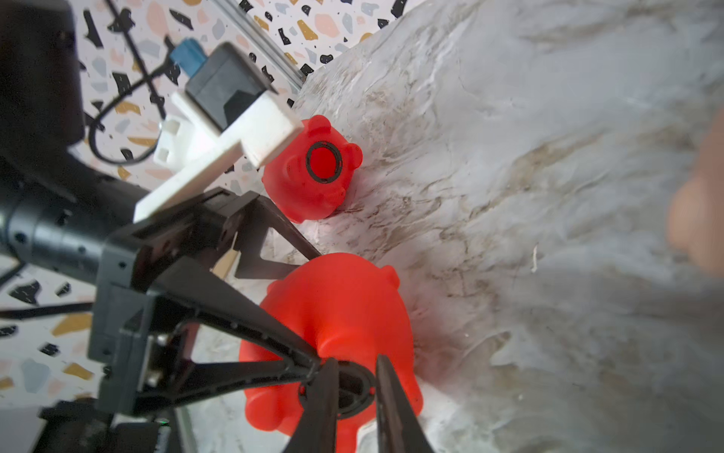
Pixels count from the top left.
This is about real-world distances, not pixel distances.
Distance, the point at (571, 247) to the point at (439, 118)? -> 18.0 cm.
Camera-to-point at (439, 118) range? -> 28.1 cm.
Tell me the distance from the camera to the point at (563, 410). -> 12.8 cm.
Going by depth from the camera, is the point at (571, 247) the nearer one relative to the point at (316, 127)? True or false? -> True.
